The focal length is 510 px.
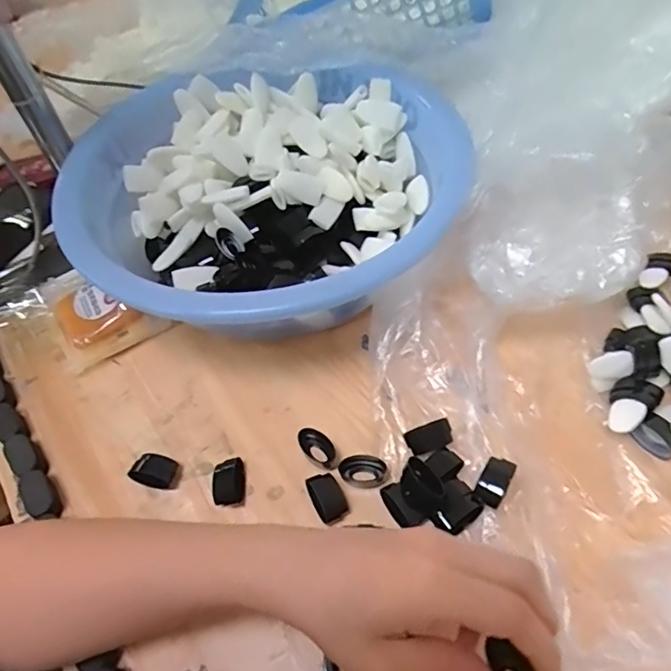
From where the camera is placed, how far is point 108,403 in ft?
1.391

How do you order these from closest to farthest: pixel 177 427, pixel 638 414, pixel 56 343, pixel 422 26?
pixel 638 414
pixel 177 427
pixel 56 343
pixel 422 26

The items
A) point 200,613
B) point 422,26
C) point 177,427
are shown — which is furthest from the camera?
point 422,26

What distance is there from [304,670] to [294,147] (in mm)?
444

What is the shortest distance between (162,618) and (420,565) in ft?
0.478

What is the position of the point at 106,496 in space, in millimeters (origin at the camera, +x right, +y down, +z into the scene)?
(-174, 122, 388)

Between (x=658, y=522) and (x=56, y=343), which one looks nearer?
(x=658, y=522)

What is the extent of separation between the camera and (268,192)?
48.0cm

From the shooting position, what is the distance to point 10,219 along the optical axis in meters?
0.590

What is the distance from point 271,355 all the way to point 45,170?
1.242 feet

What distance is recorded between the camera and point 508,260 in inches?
16.05

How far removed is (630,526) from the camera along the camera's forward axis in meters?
0.327

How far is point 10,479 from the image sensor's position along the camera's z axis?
0.398 m

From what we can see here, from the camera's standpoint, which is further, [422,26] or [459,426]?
[422,26]

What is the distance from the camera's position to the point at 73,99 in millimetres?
533

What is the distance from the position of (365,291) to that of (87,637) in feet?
0.842

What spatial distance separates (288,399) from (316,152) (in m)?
0.242

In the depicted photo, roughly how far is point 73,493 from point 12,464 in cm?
5.1

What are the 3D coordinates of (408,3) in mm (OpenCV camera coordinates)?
(73, -332, 510)

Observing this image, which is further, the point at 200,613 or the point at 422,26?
the point at 422,26

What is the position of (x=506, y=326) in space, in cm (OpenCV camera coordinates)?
(14.4, -0.7, 43.0)

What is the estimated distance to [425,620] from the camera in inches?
8.35

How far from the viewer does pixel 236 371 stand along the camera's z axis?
0.440m
